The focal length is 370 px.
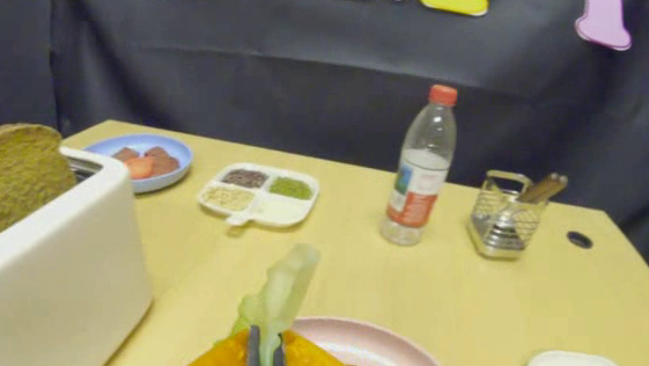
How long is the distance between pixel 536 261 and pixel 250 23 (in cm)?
75.8

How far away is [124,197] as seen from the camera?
236 mm

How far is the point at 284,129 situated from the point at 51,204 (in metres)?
0.67

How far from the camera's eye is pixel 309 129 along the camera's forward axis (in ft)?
2.70

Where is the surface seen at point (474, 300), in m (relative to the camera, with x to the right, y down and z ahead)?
(0.185, 0.163, 0.405)

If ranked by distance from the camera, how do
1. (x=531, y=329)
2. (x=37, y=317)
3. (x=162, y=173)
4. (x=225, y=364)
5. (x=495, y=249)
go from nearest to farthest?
(x=225, y=364) → (x=37, y=317) → (x=531, y=329) → (x=495, y=249) → (x=162, y=173)

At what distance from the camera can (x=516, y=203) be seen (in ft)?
1.48

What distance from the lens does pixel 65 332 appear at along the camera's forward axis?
0.604 feet

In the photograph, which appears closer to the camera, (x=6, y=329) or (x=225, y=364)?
(x=225, y=364)

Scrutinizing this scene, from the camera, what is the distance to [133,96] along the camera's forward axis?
2.666 feet

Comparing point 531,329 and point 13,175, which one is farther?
point 531,329

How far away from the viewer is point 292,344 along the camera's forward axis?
130 millimetres

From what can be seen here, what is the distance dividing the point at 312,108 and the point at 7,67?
0.77 metres

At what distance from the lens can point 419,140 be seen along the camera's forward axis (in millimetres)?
437

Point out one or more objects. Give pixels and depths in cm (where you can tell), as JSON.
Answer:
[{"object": "wire basket", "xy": [508, 211]}, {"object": "greens", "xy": [277, 294]}, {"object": "white divided dish", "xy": [262, 196], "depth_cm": 53.8}, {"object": "pink plate", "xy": [400, 356], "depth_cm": 28.4}, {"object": "wooden table", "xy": [457, 286], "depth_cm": 42.7}, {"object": "white toaster", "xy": [16, 299], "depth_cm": 14.1}]

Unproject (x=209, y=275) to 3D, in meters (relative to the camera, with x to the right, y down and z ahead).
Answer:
(-0.123, 0.117, 0.385)

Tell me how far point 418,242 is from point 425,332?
0.18 m

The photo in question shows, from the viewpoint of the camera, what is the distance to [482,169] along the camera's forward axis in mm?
832
